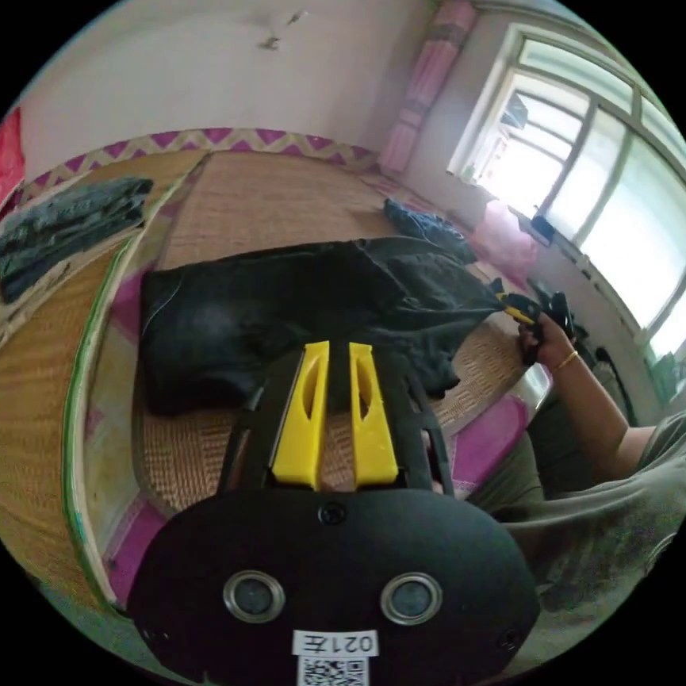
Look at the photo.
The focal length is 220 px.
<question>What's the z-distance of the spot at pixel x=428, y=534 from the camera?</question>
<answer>Roughly 4.0 cm.</answer>
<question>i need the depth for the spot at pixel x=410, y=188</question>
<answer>Roughly 143.7 cm.</answer>
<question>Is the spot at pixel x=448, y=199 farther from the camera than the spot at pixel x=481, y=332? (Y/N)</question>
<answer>Y.</answer>
